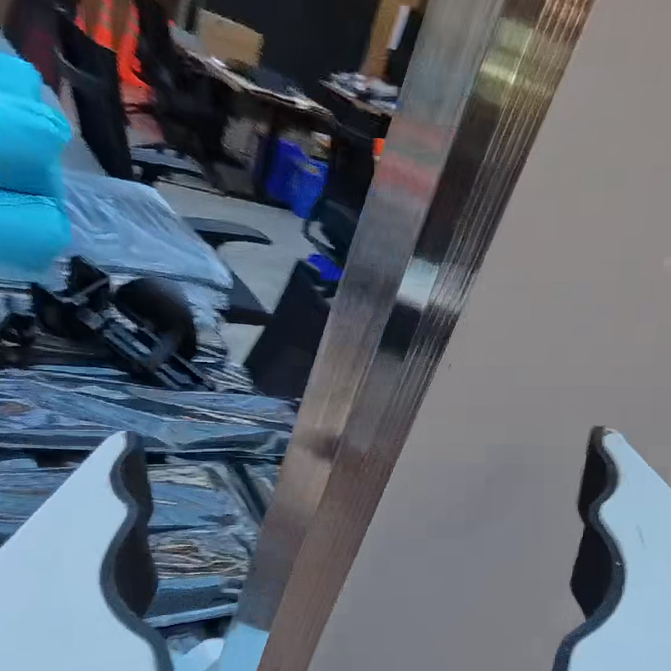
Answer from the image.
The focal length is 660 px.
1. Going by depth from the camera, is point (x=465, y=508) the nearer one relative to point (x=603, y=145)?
No.
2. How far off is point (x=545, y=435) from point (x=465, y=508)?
1.0 inches.
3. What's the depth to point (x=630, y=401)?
6.5 inches.
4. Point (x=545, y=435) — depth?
6.1 inches.
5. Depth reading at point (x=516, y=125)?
4.5 inches.
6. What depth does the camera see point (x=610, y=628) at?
3.0 inches.
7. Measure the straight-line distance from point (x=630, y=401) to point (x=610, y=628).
3.9 inches.
